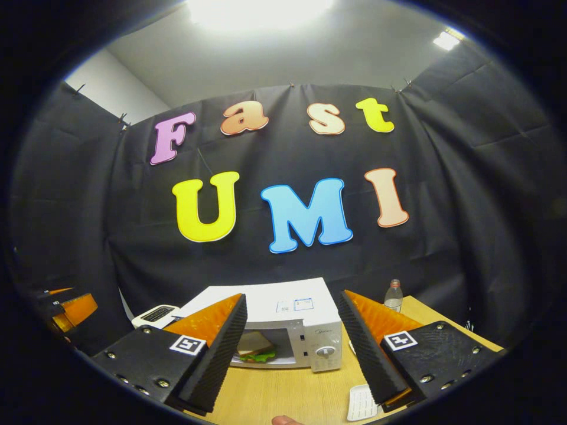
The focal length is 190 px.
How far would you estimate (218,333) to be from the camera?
0.082 meters

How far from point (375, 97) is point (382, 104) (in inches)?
2.66

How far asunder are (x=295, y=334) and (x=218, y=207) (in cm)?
60.1

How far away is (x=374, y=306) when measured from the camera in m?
0.107

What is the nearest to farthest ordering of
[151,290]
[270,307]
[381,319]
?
[381,319], [270,307], [151,290]

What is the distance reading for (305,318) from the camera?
33.6 cm

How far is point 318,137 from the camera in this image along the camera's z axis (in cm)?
78.4

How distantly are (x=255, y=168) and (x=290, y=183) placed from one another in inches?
6.55

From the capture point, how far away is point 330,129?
2.581 feet

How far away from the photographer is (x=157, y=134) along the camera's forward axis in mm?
749

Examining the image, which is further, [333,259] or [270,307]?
[333,259]

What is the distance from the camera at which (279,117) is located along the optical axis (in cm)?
79.0

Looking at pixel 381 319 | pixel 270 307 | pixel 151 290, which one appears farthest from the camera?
pixel 151 290

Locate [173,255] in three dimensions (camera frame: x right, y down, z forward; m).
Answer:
(-0.487, 0.213, 0.708)

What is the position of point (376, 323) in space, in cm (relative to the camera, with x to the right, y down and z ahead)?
(5.6, 7.6, 8.4)

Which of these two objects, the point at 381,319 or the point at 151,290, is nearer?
the point at 381,319

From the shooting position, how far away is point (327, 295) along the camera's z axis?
0.442 m

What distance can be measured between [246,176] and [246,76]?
1645 millimetres

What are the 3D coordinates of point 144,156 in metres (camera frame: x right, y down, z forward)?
(-0.715, -0.332, 0.728)

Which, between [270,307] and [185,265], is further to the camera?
[185,265]

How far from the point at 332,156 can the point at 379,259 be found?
0.549 metres

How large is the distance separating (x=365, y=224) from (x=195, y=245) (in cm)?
72.8

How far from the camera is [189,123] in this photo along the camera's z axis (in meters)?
0.773
